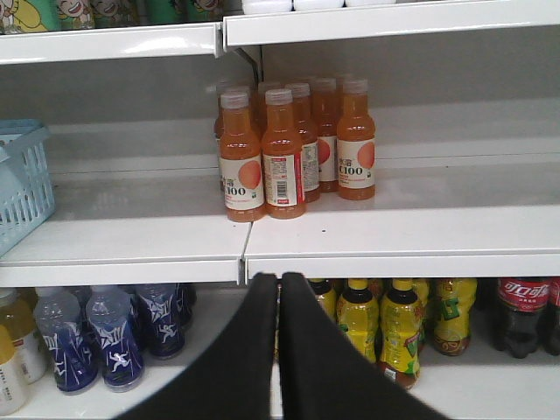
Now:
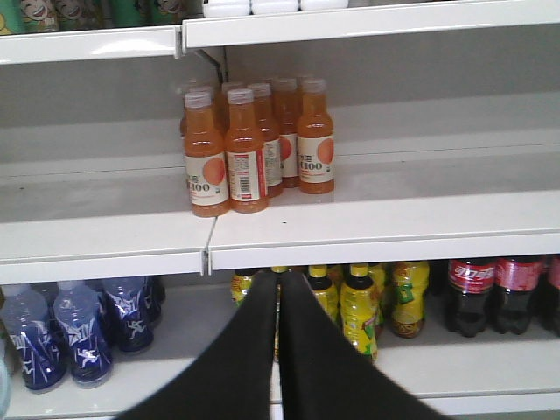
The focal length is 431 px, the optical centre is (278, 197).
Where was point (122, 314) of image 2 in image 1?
[154, 317]
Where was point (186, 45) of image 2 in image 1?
[227, 44]
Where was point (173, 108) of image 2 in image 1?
[208, 107]
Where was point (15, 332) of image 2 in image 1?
[48, 332]
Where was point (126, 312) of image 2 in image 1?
[158, 316]
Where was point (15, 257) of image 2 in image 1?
[49, 259]
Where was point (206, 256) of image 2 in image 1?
[243, 265]
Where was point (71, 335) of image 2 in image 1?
[103, 338]
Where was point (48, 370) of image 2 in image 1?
[80, 372]
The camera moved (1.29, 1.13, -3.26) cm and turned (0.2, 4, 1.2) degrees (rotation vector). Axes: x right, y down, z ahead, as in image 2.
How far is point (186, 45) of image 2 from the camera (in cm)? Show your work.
Match in image 1: (227, 44)
Lens distortion: small
With the camera's turn undone = (227, 44) rotated by (-0.2, -4, -1.2) degrees = (193, 45)
Disparity in x = 193 - 186 = 7 px, too small to triangulate
Depth by eye ~ 49.4 cm
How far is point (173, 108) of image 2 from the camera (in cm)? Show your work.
Match in image 1: (208, 107)
Lens distortion: small
With the camera's turn undone = (208, 107) rotated by (-0.2, -4, -1.2) degrees = (175, 109)
Disparity in x = 175 - 173 = 2 px, too small to triangulate
Depth by eye ~ 88.2 cm
